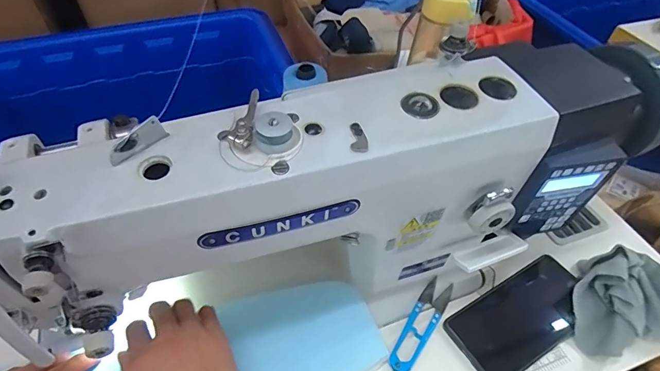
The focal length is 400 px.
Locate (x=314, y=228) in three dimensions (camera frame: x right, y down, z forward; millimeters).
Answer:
(-13, 33, 301)

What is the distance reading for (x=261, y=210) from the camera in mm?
266

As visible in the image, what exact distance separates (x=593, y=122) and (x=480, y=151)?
107 millimetres

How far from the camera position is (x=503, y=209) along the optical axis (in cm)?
34.5

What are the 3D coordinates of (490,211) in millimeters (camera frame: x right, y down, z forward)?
(136, 22, 345)

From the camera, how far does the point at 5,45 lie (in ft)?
3.088

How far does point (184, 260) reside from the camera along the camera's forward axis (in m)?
0.275

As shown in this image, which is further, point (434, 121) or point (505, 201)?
point (505, 201)

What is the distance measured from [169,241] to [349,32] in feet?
2.527

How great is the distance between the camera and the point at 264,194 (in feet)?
0.857

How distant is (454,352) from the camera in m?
0.405

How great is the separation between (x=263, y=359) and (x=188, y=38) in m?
1.014

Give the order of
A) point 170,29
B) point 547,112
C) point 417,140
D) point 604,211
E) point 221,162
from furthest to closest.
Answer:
point 170,29, point 604,211, point 547,112, point 417,140, point 221,162

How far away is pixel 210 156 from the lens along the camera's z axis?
263 millimetres

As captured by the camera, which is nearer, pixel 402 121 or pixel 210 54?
pixel 402 121

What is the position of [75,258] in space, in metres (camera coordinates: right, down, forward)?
(-0.161, 0.046, 0.241)

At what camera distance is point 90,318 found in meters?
0.282

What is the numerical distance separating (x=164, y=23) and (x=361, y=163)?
1.021 metres

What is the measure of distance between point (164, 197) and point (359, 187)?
0.435 ft

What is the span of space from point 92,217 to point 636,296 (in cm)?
50.0

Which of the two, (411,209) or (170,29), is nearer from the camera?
(411,209)

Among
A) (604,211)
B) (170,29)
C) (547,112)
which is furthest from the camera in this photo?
(170,29)

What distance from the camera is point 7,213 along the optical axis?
0.746ft
